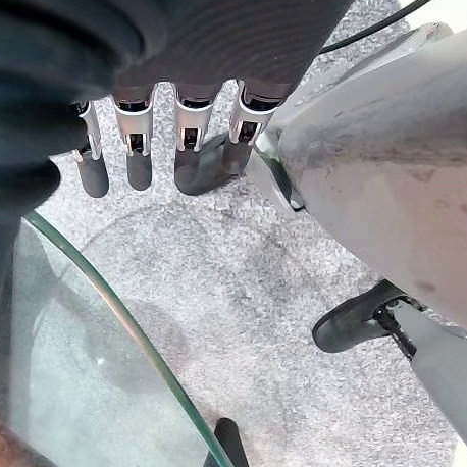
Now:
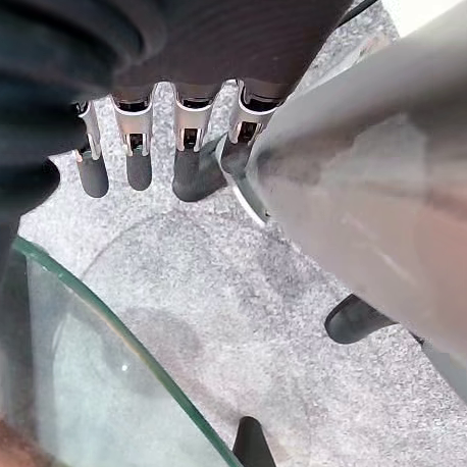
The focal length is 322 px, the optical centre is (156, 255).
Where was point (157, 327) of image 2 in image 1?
[143, 321]
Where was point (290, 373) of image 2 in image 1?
[272, 378]
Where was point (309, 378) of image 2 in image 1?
[291, 384]
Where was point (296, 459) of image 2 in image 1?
[269, 464]
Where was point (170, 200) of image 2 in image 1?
[170, 191]
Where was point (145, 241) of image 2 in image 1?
[140, 231]
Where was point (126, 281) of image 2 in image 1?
[117, 271]
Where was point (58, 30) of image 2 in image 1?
on the gripper
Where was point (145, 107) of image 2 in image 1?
on the gripper
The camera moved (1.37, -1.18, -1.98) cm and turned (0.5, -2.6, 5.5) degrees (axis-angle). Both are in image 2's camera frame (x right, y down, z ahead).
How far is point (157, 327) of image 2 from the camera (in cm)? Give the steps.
In image 1: (143, 321)
Lens distortion: small
With the camera's turn undone = (143, 321) rotated by (-0.5, 2.6, -5.5) degrees = (164, 324)
Parallax in x = 164 - 157 = 7 px, too small to triangulate
Depth ≈ 67.4 cm
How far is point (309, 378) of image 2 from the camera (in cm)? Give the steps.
In image 1: (291, 384)
Lens distortion: small
With the camera's turn undone = (291, 384) rotated by (-0.5, 2.6, -5.5) degrees = (321, 375)
Parallax in x = 321 - 309 = 12 px
Pixels from centre = 321 - 156 = 165 px
Depth = (focal length · move right - pixels from centre · move ahead) / parallax = (322 · 1.37 - 165 · (-1.98)) / 12 = (441.14 - (-326.7)) / 12 = 767.84 / 12 = 64.0 cm
